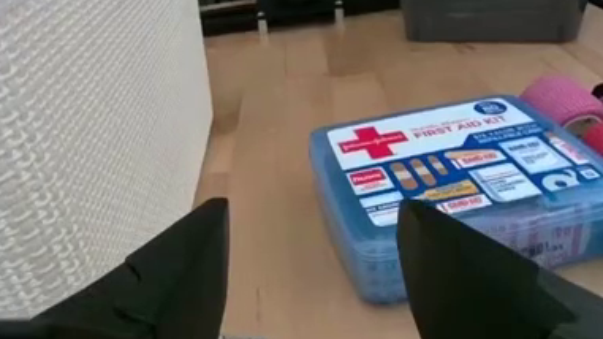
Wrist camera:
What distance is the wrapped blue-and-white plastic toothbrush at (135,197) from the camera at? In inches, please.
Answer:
No wrapped blue-and-white plastic toothbrush in view, so I can't say.
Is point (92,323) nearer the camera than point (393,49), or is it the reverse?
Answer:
Point (92,323) is nearer.
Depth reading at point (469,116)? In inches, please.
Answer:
It's roughly 14.7 inches from the lens.
